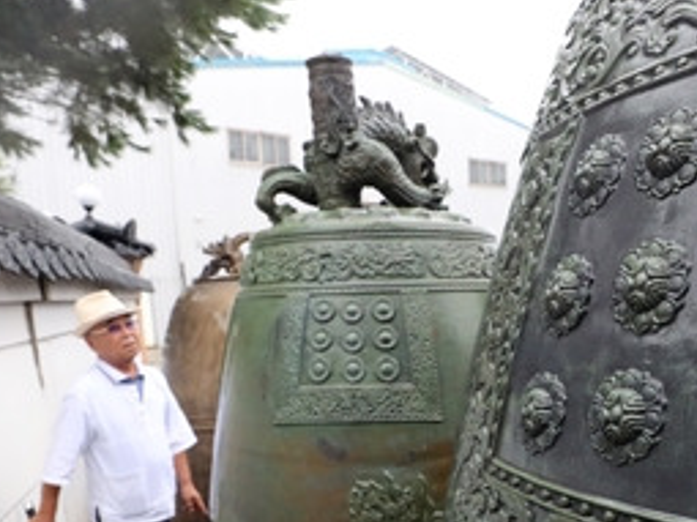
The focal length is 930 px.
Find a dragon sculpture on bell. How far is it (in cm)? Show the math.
Pixel: (353, 151)
Edges: (266, 170), (433, 162)
Size in pixels = sqrt((433 - 266)^2 + (170 - 162)^2) = 167 px
Actual size ≈ 53.4 cm
Distance = focal length * actual size / size in pixels = 930 * 53.4 / 167 = 297.4 cm
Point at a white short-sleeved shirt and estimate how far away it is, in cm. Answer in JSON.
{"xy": [121, 444], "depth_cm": 384.0}
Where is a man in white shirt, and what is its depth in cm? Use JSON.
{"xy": [127, 485], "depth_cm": 391.2}
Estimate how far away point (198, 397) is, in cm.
527.1
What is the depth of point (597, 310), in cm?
152.5
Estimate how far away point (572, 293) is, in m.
1.553
